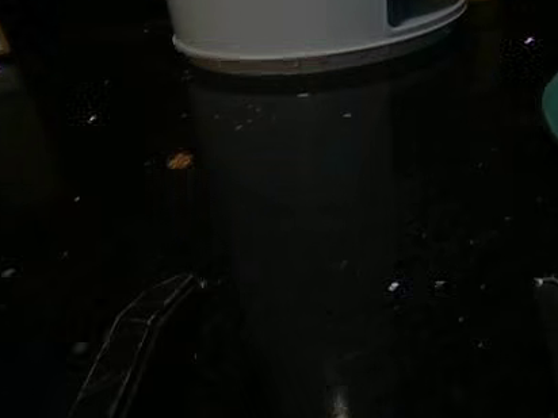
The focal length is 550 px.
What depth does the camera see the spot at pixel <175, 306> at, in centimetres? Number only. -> 9.3
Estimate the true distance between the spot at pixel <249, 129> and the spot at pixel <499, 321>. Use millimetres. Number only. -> 189
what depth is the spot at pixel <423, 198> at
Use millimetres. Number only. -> 215
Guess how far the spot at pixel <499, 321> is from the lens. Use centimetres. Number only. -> 15.1
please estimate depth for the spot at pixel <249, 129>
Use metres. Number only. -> 0.306
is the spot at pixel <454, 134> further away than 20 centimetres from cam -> Yes
